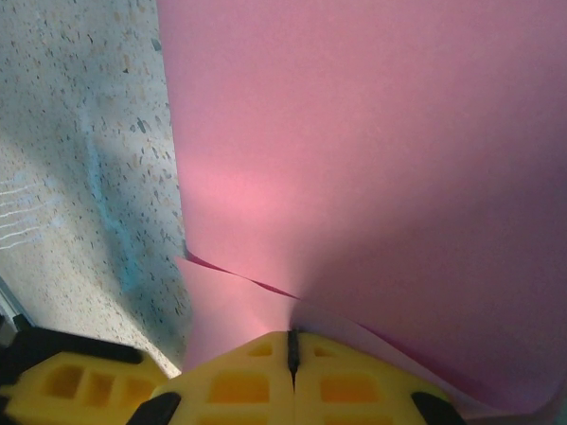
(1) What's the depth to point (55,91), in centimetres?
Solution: 15.3
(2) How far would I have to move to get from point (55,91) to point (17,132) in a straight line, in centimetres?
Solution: 8.2
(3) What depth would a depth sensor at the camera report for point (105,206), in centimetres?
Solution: 15.5
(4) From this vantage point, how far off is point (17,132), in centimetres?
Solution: 21.2
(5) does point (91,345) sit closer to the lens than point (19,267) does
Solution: yes
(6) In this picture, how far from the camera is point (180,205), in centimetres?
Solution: 11.3
